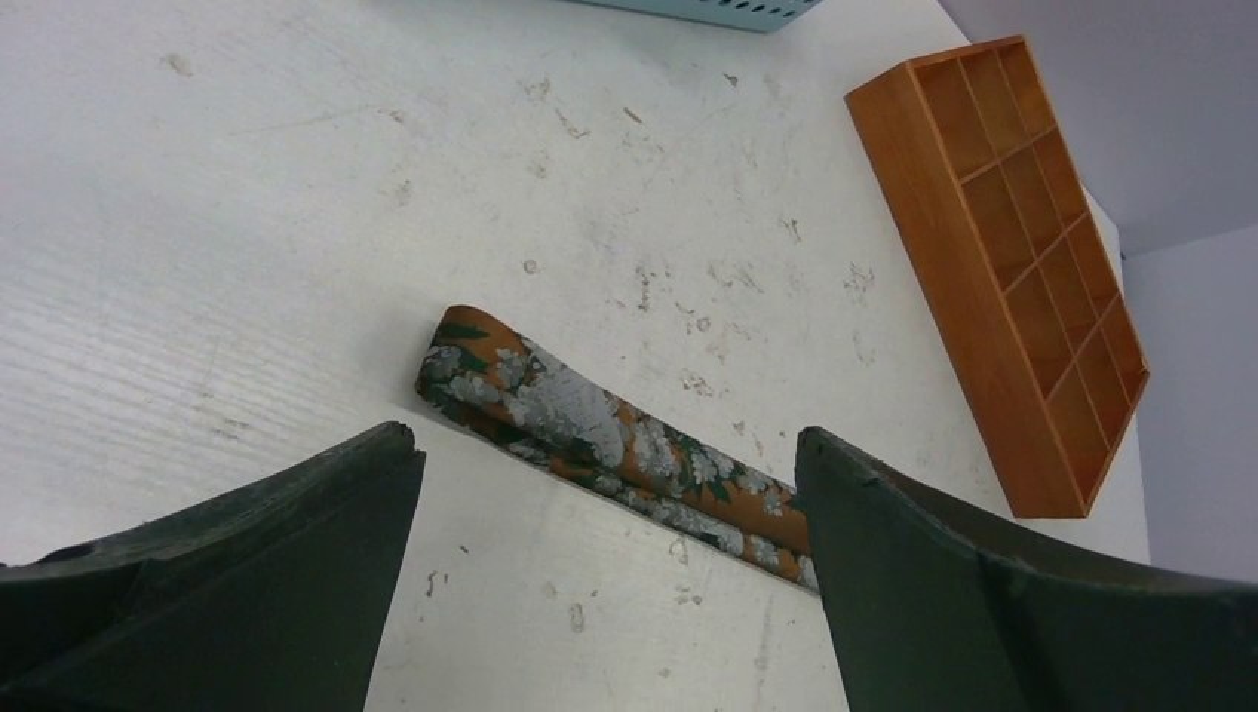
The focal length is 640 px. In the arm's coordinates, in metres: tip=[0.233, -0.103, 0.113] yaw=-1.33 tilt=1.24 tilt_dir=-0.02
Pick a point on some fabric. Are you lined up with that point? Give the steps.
Fabric: at (500, 386)
Spot straight below the gripper: (433, 471)
Gap right in the picture ≈ 0.016 m
Gap up in the picture ≈ 0.030 m
Picture right, in the arm's axes = (cos(yaw), sin(yaw)) = (cos(-1.33), sin(-1.33)) = (0.238, -0.971)
Picture up, in the arm's axes = (-sin(yaw), cos(yaw)) = (0.971, 0.238)
Move = gap right * picture right + gap up * picture up = 0.016 * (0.238, -0.971) + 0.030 * (0.971, 0.238) = (0.033, -0.008) m
Target = tip + move = (0.233, -0.103) + (0.033, -0.008) = (0.266, -0.111) m
Length of the move = sqrt(0.033^2 + (-0.008)^2) = 0.034 m
Lined up (within 0.02 m)? 0.034 >= 0.02, so no
